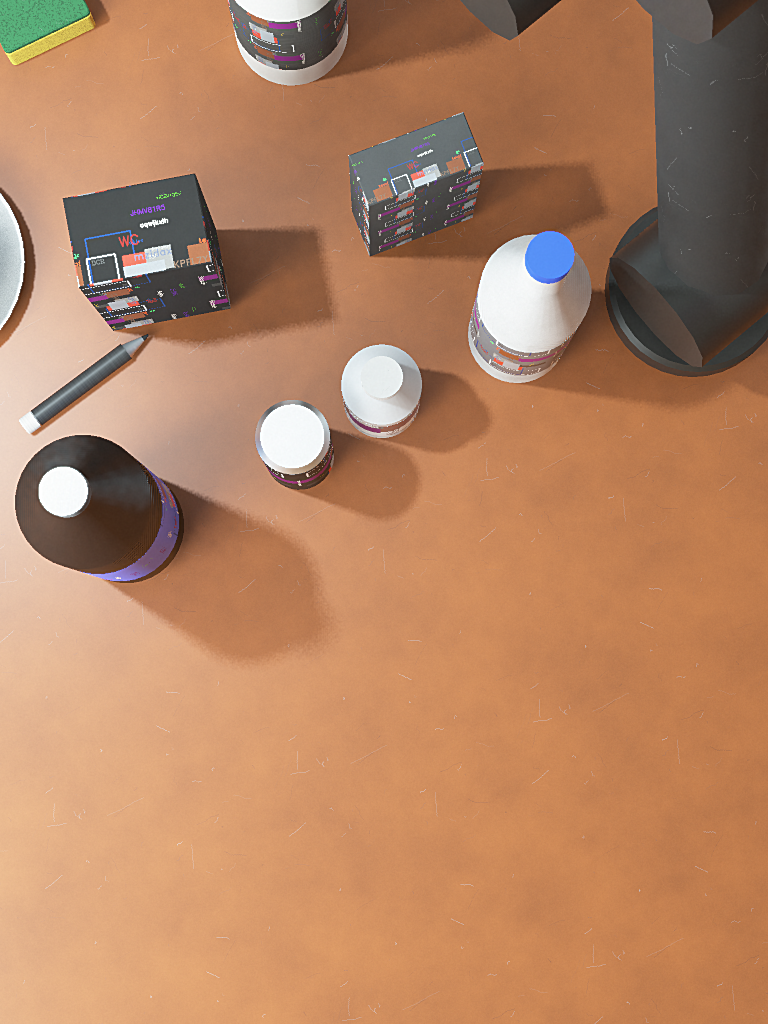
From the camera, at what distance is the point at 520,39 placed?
156.2 centimetres

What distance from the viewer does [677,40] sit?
105.5 cm

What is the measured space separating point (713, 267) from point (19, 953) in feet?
2.374

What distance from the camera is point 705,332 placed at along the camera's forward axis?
139.8cm

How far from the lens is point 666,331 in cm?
144.8

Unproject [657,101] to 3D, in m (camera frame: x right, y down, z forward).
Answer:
(0.160, -0.240, 1.164)

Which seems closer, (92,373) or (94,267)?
(94,267)

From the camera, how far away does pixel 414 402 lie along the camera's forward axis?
144.9 cm

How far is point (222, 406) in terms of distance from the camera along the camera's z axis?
60.59 inches

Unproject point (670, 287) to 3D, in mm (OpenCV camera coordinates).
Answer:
(199, -156, 1387)

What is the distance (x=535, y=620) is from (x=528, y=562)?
4.5cm

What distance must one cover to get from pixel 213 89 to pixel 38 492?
446 mm

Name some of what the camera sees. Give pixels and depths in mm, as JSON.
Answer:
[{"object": "box", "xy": [147, 252], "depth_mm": 1366}]

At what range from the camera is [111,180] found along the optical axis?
61.11 inches

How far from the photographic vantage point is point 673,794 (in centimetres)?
151.7

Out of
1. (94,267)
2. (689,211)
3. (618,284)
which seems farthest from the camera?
(618,284)

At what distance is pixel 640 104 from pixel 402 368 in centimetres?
31.1

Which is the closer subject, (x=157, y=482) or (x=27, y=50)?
(x=157, y=482)
